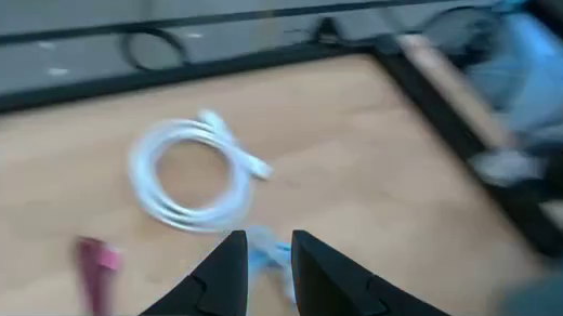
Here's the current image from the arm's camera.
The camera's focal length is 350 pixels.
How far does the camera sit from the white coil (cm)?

43.9

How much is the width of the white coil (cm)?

16.4

